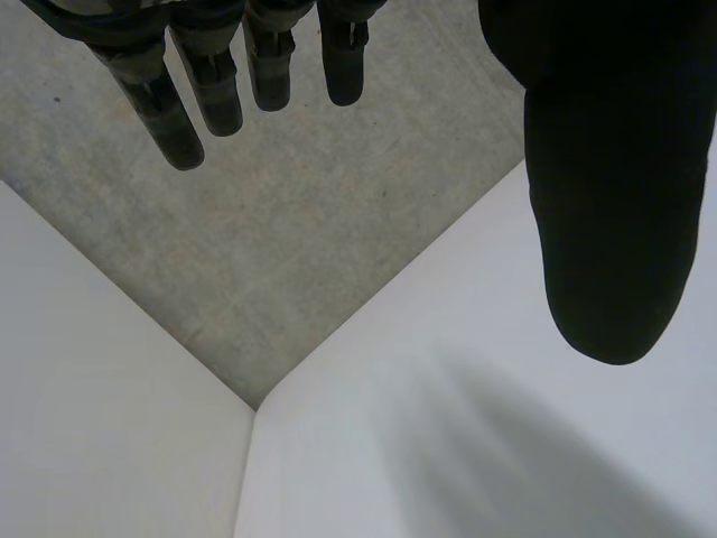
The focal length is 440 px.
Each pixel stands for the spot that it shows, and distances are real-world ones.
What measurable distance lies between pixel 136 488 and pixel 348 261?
1.238ft

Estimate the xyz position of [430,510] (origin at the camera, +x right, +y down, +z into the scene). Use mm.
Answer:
(44, 147, 269)

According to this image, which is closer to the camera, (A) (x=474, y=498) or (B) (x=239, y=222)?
(A) (x=474, y=498)

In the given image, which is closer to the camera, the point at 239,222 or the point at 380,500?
the point at 380,500

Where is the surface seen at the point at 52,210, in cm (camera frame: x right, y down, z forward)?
(-40.3, -8.2, 57.1)

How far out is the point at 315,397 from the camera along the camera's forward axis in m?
0.515

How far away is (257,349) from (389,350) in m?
0.253

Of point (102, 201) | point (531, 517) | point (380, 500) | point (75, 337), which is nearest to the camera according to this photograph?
point (531, 517)

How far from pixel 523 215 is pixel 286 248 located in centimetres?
31.7

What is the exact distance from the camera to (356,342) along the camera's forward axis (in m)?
0.557

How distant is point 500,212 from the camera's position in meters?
0.551

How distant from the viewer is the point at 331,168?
0.608 m

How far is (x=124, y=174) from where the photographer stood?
0.574m

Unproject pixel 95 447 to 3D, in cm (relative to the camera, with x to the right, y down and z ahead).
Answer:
(-22.1, 14.6, 36.4)

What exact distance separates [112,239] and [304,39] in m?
0.367

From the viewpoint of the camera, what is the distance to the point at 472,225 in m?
0.581

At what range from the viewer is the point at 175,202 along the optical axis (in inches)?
23.22

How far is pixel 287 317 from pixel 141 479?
0.982ft

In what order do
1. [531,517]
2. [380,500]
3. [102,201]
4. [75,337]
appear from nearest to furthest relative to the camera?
1. [531,517]
2. [380,500]
3. [75,337]
4. [102,201]

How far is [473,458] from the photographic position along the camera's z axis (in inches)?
10.88

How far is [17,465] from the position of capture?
0.990 ft

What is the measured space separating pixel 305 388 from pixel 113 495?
25.0 cm

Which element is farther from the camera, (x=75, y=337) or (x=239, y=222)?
(x=239, y=222)
